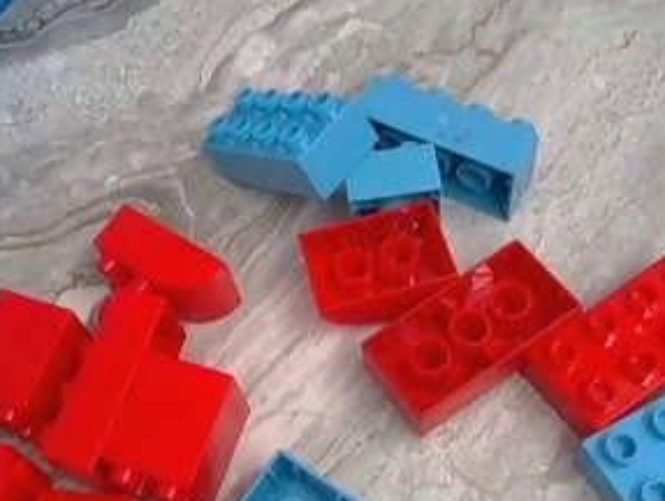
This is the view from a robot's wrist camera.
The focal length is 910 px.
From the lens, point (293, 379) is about 0.319 m away.
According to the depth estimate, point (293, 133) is 0.317 m from the camera.
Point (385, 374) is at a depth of 0.295 m.
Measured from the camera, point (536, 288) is 0.310 m away.
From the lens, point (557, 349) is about 0.295 m away.
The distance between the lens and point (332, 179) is 0.319 m.
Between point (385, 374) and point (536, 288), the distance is 0.058 m.
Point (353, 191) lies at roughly 0.320 m from the camera.
